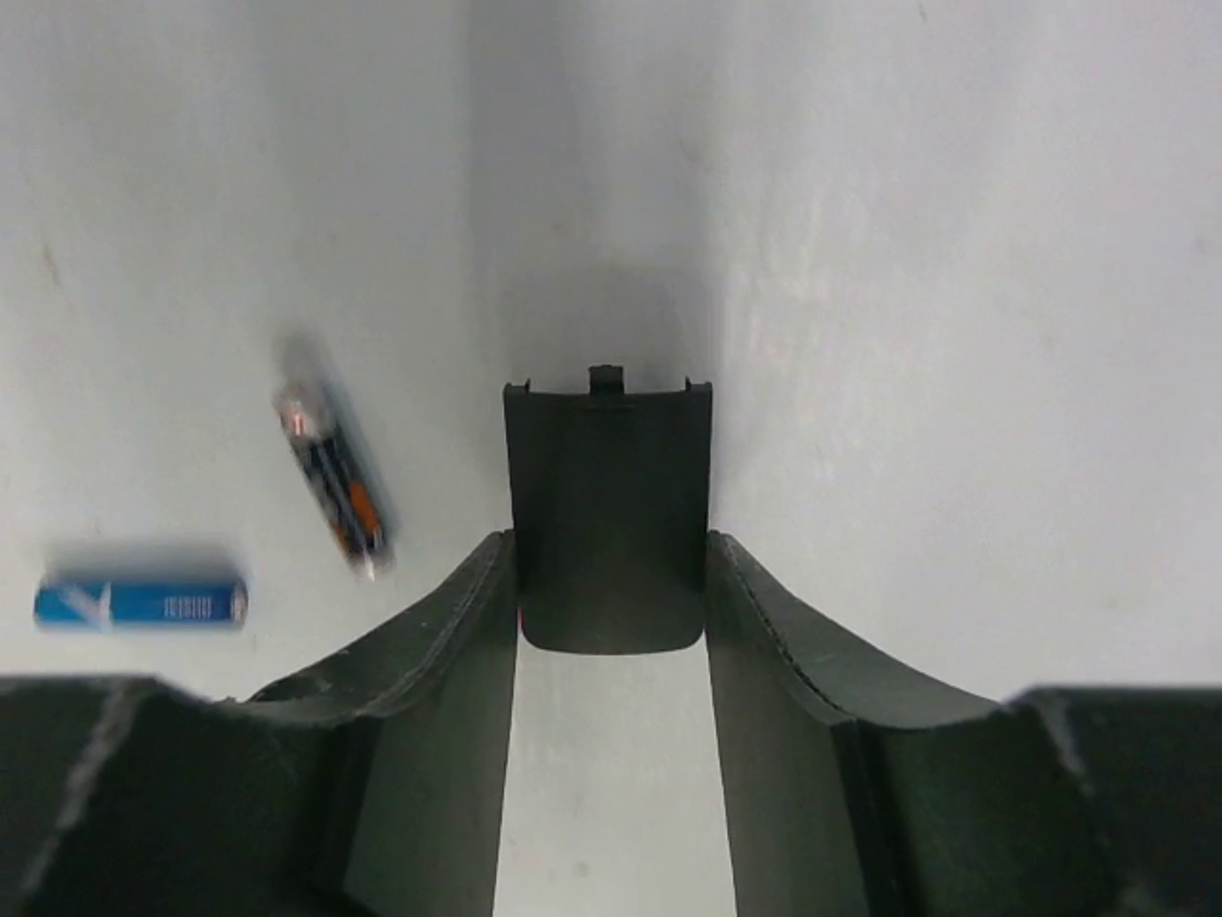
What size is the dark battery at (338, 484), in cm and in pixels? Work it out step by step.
True span ≈ 4.3 cm
Edges: (290, 384), (380, 569)
Span in the image = sqrt((380 - 290)^2 + (569 - 384)^2) = 206 px
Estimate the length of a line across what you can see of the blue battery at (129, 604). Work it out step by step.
True span ≈ 4.5 cm
Edges: (35, 604), (247, 604)
Span in the image = 247 - 35 = 212 px
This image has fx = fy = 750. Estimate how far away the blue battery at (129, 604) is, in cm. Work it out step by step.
Distance from the camera = focal length * true span / span in the image = 750 * 4.5 / 212 = 15.9 cm
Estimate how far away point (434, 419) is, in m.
0.151
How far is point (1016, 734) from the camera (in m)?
0.037
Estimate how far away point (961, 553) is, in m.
0.167
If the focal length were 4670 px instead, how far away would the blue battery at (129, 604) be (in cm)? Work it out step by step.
Distance from the camera = focal length * true span / span in the image = 4670 * 4.5 / 212 = 99.1 cm
